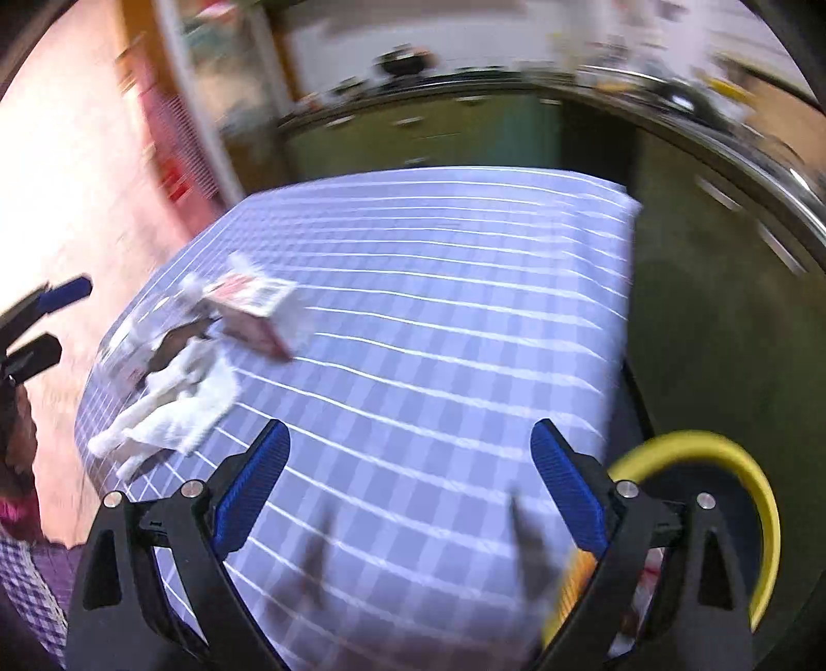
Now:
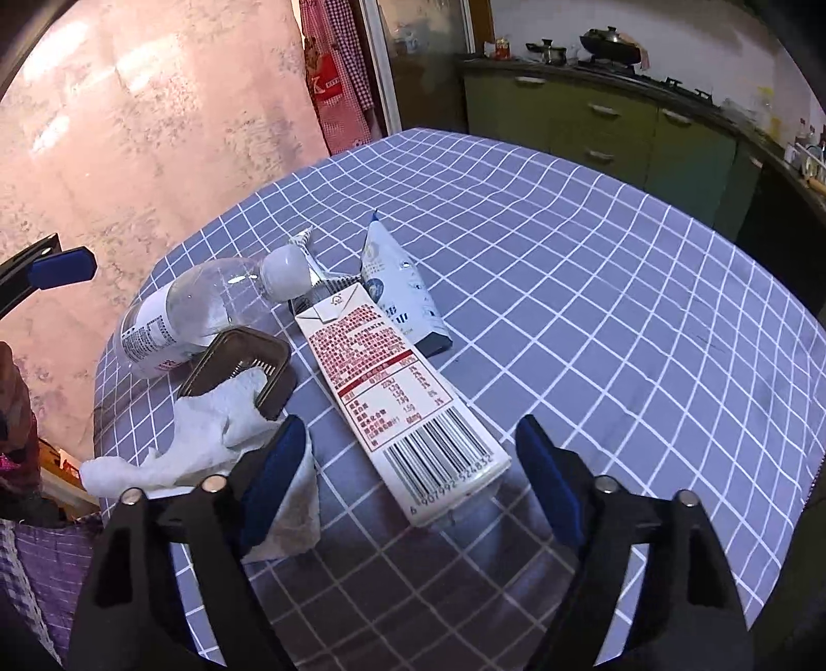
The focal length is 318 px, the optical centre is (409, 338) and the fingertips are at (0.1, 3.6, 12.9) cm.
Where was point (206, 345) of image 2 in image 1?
[157, 348]
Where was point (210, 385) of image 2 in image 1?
[168, 361]
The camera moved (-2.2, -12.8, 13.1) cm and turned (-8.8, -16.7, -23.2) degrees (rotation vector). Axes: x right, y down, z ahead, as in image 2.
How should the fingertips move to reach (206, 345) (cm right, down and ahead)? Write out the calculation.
Same point in image 1: (157, 348)
Lens distortion: too large to triangulate
Depth: about 18.4 cm
Right of the camera: about -13.7 cm
Down from the camera: about 0.5 cm
Offset = (right, down, depth) - fingertips = (-13.7, 0.5, 18.4) - (0.1, 3.6, 12.9) = (-13.8, -3.1, 5.5) cm
Between the fingers? no
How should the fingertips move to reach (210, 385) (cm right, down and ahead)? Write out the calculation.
Same point in image 1: (168, 361)
Lens distortion: too large to triangulate
Depth: about 17.9 cm
Right of the camera: about -13.1 cm
Down from the camera: about 3.1 cm
Offset = (right, down, depth) - fingertips = (-13.1, 3.1, 17.9) - (0.1, 3.6, 12.9) = (-13.2, -0.5, 5.0) cm
Between the fingers? no
